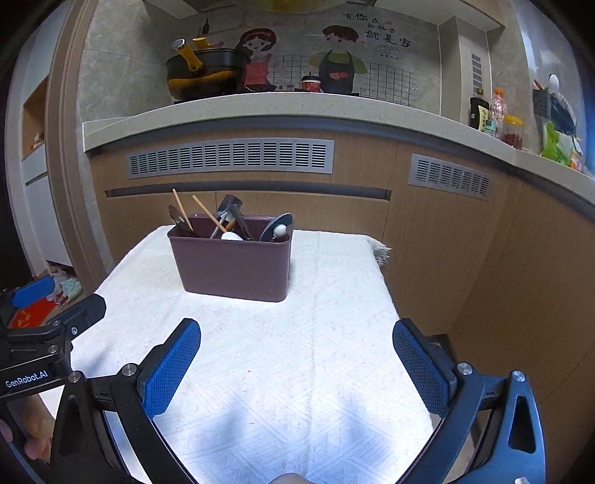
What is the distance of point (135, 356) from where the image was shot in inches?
8.98

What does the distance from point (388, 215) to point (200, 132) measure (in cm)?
51.8

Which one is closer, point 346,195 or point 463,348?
point 346,195

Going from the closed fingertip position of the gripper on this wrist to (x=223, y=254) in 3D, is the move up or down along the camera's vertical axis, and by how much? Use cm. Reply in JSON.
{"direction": "up", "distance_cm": 3.5}

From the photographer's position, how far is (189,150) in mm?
495

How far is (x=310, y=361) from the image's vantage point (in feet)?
0.84

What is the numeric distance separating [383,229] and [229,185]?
0.41 m

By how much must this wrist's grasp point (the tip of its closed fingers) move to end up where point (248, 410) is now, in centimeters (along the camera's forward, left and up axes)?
(6.6, 5.1, -12.9)

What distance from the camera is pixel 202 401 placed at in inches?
7.73

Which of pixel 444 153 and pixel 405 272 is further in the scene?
pixel 405 272

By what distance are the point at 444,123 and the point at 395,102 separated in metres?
0.61

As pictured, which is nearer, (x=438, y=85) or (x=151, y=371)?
(x=151, y=371)

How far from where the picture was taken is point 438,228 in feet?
1.79

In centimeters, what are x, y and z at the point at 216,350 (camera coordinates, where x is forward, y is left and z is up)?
(26.1, 10.2, -12.5)

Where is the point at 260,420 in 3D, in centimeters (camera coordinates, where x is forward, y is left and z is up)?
(18.6, 3.6, -17.1)

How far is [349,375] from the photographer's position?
0.24 m

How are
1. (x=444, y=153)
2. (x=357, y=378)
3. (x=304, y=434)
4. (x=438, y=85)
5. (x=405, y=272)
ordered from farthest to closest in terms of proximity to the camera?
1. (x=438, y=85)
2. (x=405, y=272)
3. (x=444, y=153)
4. (x=357, y=378)
5. (x=304, y=434)

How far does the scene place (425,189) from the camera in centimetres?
50.1

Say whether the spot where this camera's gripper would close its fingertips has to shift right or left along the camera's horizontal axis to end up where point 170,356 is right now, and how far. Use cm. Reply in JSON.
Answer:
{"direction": "left", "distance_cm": 5.3}

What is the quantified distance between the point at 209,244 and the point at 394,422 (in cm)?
32.0

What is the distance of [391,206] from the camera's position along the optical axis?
1.748 ft

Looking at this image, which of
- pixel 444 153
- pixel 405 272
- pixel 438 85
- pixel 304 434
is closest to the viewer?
pixel 304 434

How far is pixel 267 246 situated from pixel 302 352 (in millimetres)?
144

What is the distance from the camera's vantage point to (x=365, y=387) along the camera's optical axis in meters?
0.22

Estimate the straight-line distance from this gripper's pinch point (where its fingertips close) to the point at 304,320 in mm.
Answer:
197

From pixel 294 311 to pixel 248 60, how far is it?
0.87 m

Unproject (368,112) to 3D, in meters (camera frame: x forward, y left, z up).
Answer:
(0.408, -0.156, 0.301)
